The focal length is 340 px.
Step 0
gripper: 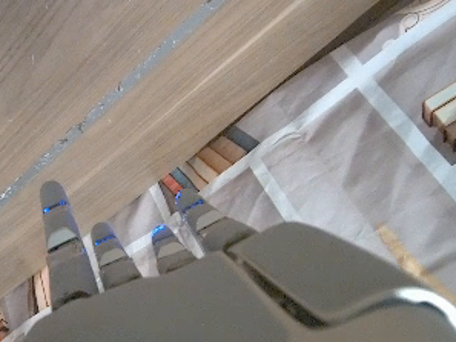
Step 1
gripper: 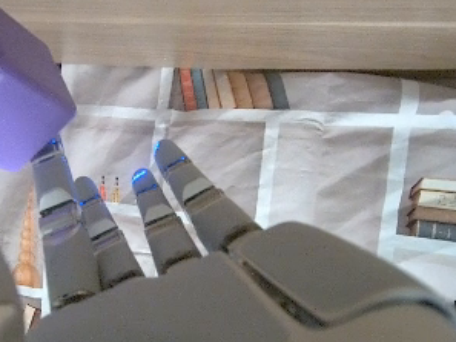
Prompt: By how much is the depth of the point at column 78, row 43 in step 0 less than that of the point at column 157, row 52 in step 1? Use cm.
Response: 23.1

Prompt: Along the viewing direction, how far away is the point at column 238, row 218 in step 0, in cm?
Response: 53.5

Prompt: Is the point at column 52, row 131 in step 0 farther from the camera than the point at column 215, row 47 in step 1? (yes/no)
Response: No.

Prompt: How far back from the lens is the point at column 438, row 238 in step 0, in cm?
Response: 47.4

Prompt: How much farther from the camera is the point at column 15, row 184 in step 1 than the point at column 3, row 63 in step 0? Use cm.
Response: 31.3

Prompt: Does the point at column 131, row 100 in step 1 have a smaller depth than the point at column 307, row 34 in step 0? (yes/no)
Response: No.

